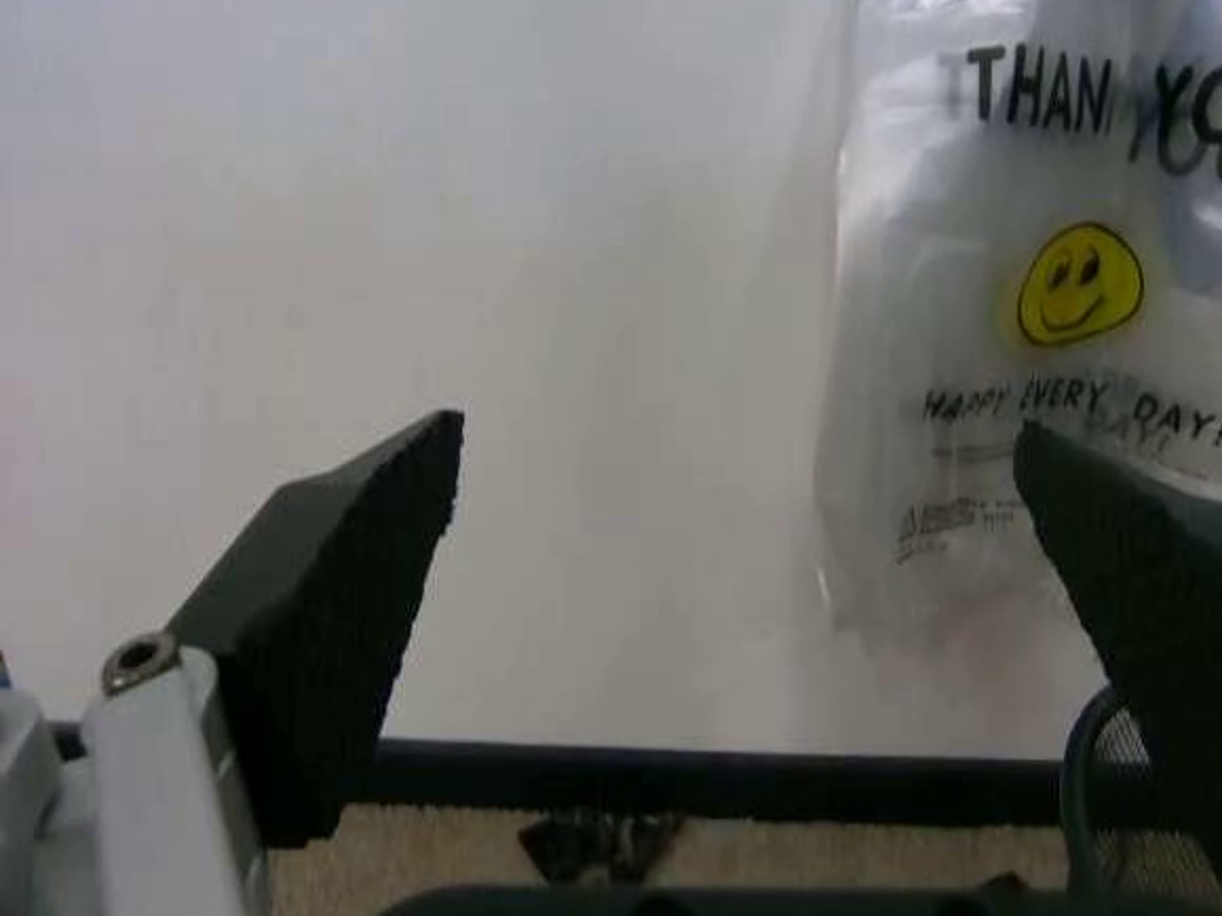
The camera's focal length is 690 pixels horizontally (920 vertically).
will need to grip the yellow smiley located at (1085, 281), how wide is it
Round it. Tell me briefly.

About 0.06 m across.

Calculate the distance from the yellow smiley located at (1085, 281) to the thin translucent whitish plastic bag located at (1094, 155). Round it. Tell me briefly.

About 0.06 m apart.

